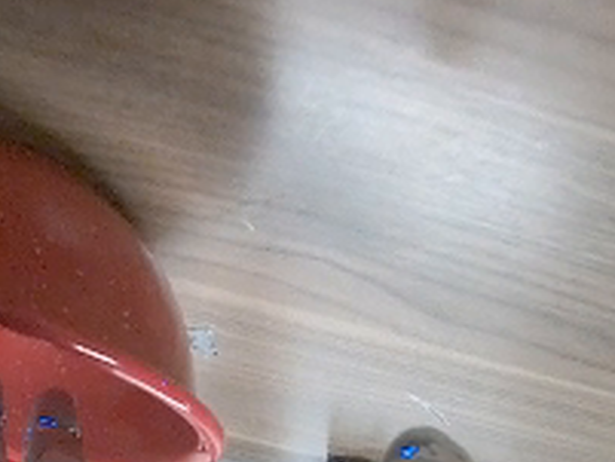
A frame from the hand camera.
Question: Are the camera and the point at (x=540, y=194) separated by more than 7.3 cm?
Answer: yes

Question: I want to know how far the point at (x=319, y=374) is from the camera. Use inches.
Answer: The point at (x=319, y=374) sits about 10.9 in away.

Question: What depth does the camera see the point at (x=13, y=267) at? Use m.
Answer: It's 0.119 m away.

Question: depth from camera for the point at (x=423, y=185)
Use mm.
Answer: Close to 167 mm.

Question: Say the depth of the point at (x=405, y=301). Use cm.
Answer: Roughly 21.7 cm.

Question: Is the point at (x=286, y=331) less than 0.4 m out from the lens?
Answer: yes

